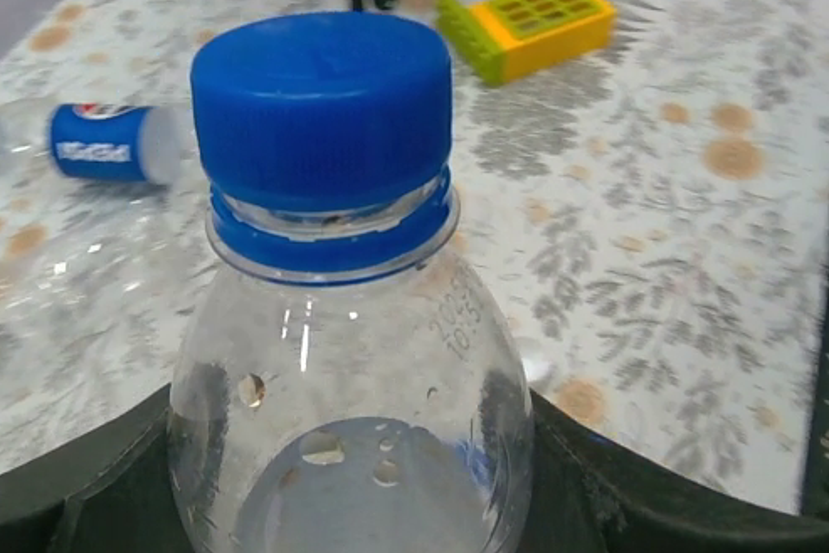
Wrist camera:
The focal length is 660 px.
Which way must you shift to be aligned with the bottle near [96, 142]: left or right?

left

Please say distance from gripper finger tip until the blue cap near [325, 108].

0.093 m

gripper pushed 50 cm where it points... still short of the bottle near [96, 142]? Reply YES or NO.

NO

